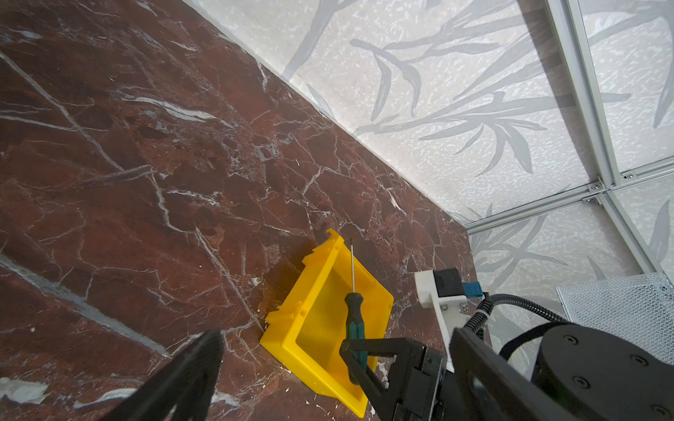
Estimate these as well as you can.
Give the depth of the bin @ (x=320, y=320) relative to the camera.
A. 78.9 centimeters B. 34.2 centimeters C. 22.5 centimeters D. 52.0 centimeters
B. 34.2 centimeters
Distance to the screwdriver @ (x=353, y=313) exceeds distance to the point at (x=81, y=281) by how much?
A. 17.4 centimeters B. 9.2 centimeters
B. 9.2 centimeters
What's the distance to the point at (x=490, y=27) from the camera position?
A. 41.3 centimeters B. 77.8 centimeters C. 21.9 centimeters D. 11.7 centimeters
A. 41.3 centimeters
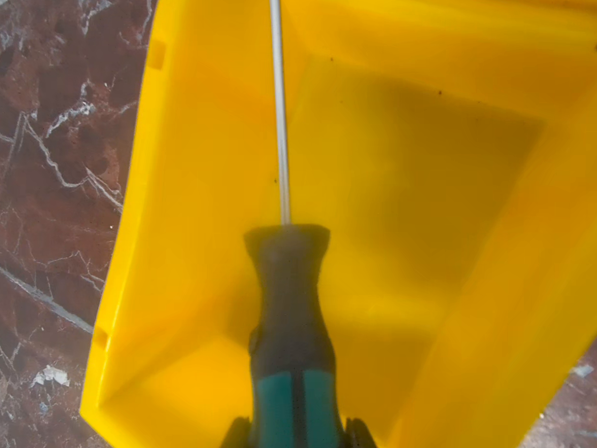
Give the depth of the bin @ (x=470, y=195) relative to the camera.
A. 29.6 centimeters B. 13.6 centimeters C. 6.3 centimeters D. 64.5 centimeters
B. 13.6 centimeters
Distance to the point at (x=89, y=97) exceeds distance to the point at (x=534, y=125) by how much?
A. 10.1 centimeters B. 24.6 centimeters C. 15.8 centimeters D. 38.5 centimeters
A. 10.1 centimeters
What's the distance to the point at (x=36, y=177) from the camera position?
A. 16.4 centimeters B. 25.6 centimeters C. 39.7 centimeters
B. 25.6 centimeters
